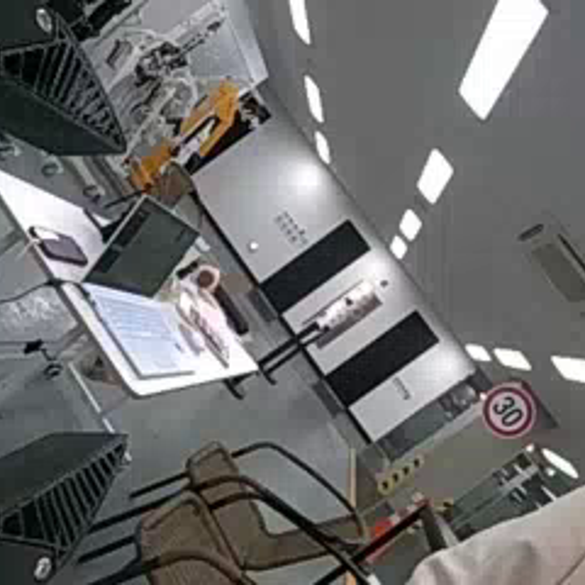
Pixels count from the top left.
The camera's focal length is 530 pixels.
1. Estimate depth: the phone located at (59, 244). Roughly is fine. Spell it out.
one hundred fourteen centimetres
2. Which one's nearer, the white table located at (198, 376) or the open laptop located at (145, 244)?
the open laptop
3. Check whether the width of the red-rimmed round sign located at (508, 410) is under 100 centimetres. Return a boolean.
true
